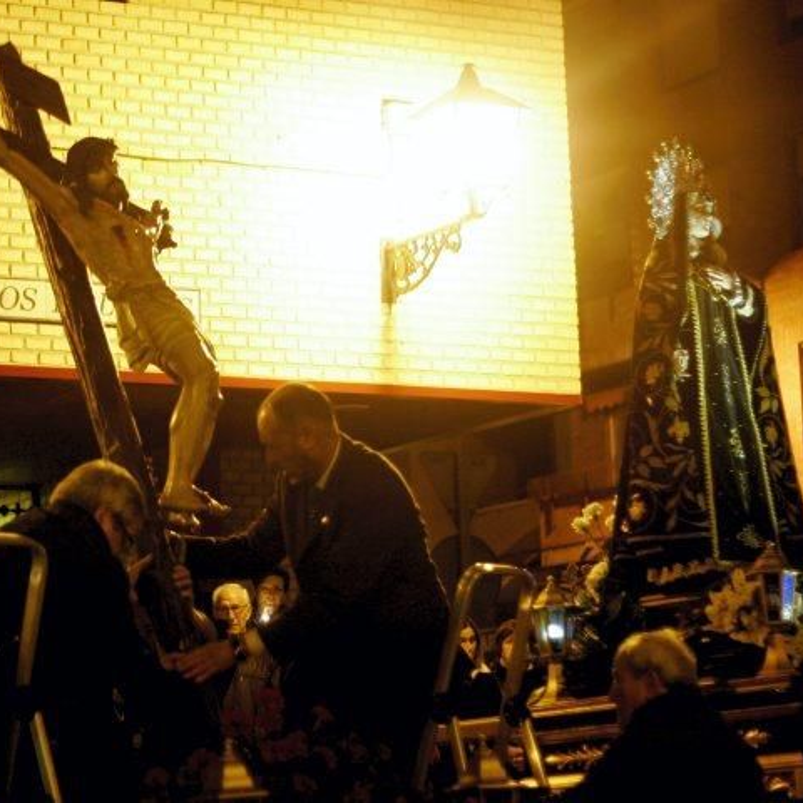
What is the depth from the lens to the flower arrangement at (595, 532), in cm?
1192.2
